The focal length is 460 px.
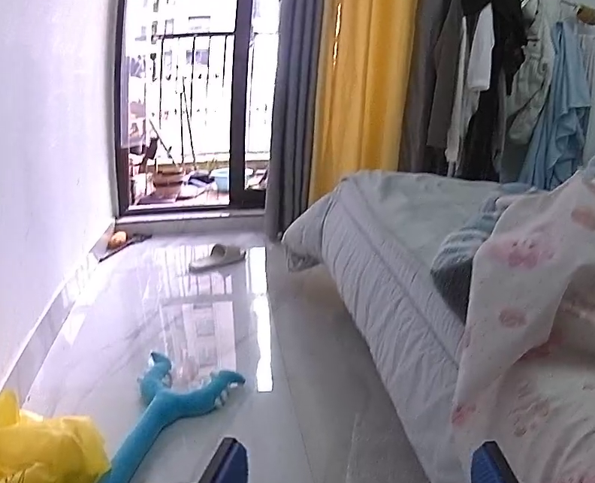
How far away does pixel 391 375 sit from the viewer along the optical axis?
738mm

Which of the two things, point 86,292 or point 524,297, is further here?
point 86,292

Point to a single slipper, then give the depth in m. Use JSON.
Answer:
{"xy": [215, 258], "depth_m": 1.821}

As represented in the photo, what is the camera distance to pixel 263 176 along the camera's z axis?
7.698ft

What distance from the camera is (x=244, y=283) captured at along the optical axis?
1.65m

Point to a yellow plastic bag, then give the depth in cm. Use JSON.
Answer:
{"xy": [19, 478], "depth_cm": 57.8}

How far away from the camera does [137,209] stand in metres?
2.35

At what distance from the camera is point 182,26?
9.094ft

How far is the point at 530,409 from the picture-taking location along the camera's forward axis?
0.40 metres

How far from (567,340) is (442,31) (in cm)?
176.1

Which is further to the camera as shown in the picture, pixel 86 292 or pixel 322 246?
pixel 86 292

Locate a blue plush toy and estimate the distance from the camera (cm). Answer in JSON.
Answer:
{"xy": [169, 411], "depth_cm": 93.5}

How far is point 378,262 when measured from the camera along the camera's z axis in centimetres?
89.7

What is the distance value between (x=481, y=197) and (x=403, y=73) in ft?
3.52

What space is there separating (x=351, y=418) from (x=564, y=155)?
180.5cm

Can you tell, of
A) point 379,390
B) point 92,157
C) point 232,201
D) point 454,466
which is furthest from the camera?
point 232,201

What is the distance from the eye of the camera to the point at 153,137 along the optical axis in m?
3.03

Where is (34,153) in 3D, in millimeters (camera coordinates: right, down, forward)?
(-769, -288, 1183)

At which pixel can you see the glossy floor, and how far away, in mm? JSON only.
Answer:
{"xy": [298, 459], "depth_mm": 847}

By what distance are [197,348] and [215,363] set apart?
9.7cm

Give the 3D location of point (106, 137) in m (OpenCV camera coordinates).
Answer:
(-0.891, -0.510, 2.001)
